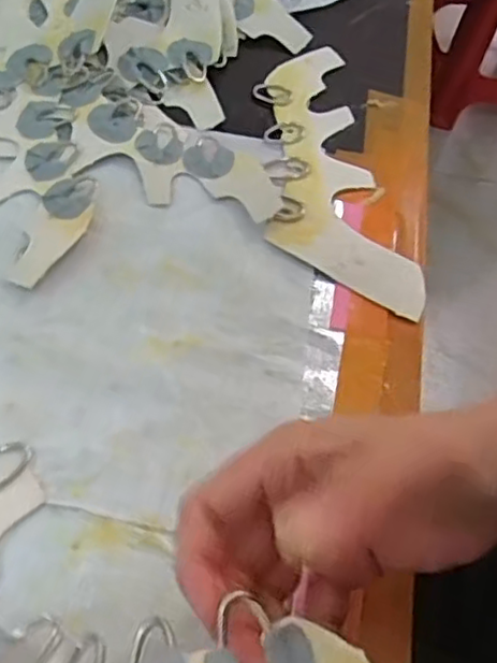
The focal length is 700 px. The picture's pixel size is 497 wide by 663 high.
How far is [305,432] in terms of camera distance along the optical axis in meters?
0.270

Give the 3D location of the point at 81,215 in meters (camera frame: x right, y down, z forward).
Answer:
(-0.101, -0.071, 0.411)

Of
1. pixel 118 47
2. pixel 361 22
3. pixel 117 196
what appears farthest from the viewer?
pixel 361 22

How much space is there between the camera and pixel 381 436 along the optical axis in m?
0.264

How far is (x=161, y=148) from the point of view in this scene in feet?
1.456

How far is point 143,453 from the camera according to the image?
1.181ft

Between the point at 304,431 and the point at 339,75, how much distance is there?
33.2 cm

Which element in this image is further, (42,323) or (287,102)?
(287,102)

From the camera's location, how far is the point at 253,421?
0.374 metres

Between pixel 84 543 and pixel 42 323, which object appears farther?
pixel 42 323

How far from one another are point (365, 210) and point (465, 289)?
3.044ft

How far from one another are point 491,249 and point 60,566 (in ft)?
4.024

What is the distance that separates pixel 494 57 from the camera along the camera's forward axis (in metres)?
1.805

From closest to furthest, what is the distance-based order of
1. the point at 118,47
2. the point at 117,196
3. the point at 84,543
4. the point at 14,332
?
the point at 84,543 < the point at 14,332 < the point at 117,196 < the point at 118,47

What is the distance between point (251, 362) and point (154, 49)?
246 millimetres

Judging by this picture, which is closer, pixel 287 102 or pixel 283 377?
pixel 283 377

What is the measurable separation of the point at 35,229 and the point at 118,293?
0.065 m

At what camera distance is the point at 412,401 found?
38.6 cm

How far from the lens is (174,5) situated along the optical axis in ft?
1.605

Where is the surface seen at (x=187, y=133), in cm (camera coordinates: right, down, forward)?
(-4.2, -13.6, 46.1)

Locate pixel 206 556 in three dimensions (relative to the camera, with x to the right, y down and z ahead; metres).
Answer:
(-0.016, 0.075, 0.266)

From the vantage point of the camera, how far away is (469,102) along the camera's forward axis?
1527 millimetres
